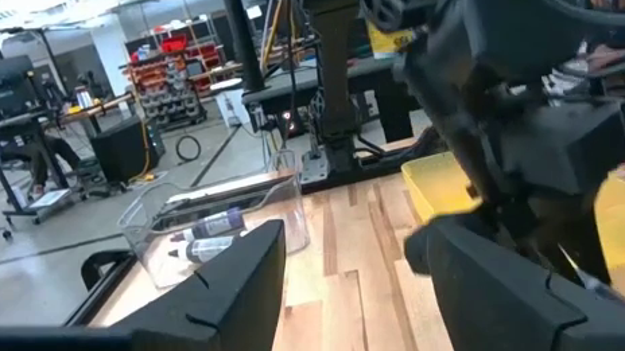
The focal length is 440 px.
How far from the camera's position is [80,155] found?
472.5 cm

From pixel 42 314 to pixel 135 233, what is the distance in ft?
8.253

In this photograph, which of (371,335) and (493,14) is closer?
(493,14)

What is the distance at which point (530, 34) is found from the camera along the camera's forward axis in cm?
21.6

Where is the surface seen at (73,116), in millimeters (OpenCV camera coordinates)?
(-2448, -610, 4457)

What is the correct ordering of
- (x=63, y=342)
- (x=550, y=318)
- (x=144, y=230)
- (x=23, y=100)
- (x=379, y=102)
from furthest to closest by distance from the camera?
1. (x=23, y=100)
2. (x=379, y=102)
3. (x=144, y=230)
4. (x=550, y=318)
5. (x=63, y=342)

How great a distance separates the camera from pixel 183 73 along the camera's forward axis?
4.943 m

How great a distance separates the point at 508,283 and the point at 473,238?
0.069ft

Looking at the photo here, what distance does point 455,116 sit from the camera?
11.35 inches

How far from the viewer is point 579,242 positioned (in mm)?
297

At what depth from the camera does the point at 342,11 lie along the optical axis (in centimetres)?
54.3

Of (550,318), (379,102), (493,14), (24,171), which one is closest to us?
(550,318)

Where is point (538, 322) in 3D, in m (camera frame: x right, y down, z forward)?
(0.032, 0.021, 0.062)

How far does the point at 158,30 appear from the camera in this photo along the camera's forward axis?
15.722 ft

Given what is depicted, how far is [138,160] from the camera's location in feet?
14.764

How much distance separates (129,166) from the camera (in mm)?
4426

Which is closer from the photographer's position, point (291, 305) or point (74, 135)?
point (291, 305)

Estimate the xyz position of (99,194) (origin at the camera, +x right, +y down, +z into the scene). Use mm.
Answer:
(-2144, 186, 4406)

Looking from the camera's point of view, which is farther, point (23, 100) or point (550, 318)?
point (23, 100)

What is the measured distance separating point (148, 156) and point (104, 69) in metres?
1.172

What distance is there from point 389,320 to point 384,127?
0.740m

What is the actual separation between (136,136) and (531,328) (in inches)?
190.36

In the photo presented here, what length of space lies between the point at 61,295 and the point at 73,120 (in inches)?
94.36
